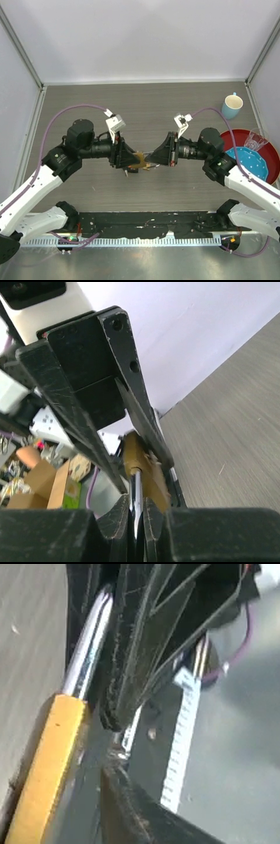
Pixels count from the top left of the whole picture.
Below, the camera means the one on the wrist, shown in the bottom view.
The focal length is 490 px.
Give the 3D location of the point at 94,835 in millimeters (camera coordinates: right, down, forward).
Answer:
(-41, 120, 445)

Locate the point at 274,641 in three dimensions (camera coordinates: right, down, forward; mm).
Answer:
(181, -86, 717)

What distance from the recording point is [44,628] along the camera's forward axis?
491mm

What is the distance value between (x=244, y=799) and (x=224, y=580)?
42.6cm

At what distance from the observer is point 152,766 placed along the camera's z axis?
0.509 meters

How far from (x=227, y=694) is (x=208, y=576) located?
445mm

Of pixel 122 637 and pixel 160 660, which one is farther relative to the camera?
pixel 160 660

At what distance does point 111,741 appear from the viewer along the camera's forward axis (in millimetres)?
489

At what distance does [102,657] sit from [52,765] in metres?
0.036

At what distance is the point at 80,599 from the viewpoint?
0.149m

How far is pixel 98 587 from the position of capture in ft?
0.485

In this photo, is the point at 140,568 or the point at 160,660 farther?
the point at 160,660

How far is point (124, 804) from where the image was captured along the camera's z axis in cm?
10.6

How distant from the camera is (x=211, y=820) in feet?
1.757

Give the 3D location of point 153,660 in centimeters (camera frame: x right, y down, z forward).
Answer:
(0.4, -1.4, 16.4)

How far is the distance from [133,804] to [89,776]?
1.190ft

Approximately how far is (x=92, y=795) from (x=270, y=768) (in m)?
0.255

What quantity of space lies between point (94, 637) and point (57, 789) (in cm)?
4.6

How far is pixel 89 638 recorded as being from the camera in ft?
0.475

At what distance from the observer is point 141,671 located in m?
0.158
